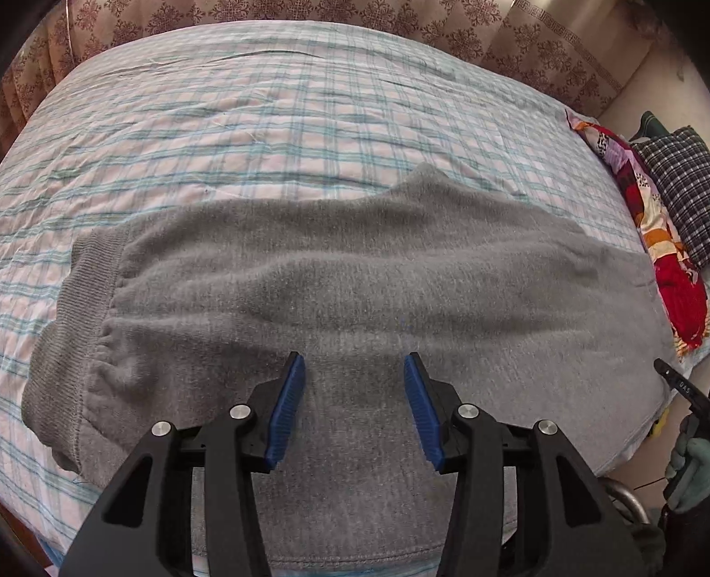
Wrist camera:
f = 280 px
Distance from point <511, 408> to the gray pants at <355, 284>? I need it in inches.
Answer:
4.9in
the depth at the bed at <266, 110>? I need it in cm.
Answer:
23.4cm
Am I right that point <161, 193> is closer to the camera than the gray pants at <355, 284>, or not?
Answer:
Nope
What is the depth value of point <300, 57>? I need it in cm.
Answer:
30.7cm
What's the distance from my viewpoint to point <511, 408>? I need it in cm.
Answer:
13.9cm
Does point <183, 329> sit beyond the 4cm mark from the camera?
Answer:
Yep
